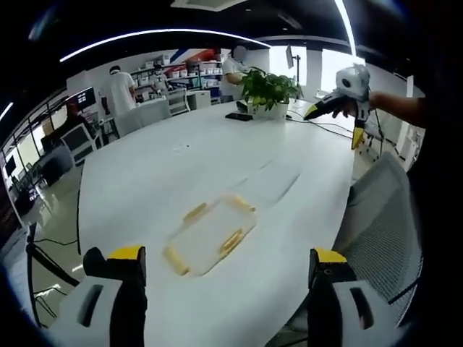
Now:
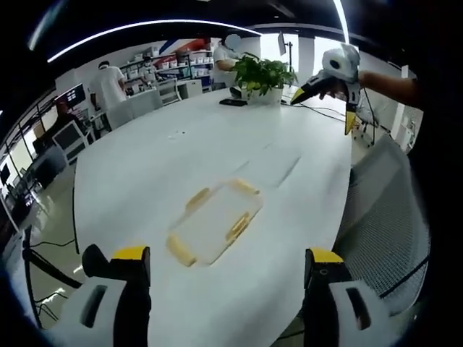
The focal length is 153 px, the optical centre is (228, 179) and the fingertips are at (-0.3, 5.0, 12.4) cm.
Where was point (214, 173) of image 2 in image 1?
[213, 189]
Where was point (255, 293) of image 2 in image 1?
[249, 305]
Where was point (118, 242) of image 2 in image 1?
[118, 246]
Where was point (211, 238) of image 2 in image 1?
[204, 251]
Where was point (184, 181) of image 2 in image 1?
[184, 194]
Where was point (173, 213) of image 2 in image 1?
[171, 224]
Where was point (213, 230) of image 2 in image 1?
[207, 244]
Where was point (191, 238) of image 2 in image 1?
[186, 250]
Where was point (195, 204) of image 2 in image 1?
[192, 219]
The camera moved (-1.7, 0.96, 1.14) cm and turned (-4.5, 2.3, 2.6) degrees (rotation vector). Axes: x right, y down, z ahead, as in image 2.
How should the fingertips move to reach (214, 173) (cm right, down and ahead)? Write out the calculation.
Match in image 1: (213, 189)
Lens distortion: small
Without the rotation = (213, 189) rotated by (4.5, -2.3, -2.6) degrees = (207, 178)
Shift in x = 207 - 214 = -7 px, too small to triangulate
Estimated depth: about 37.6 cm
Right of the camera: about -3.5 cm
Down from the camera: about -1.3 cm
From the fingertips = (right, down, depth) - fingertips = (-3.5, -1.3, 37.6) - (-0.3, 5.0, 12.4) = (-3.2, -6.3, 25.2) cm
Between the fingers? no
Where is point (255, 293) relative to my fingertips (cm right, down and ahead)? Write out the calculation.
Match in image 1: (249, 305)
Lens distortion: too large to triangulate
Estimated depth: about 17.8 cm
Right of the camera: about 3.9 cm
Down from the camera: about 16.9 cm
From the fingertips = (right, down, depth) - fingertips = (3.9, 16.9, 17.8) - (-0.3, 5.0, 12.4) = (4.2, 11.9, 5.4) cm
Between the fingers? no
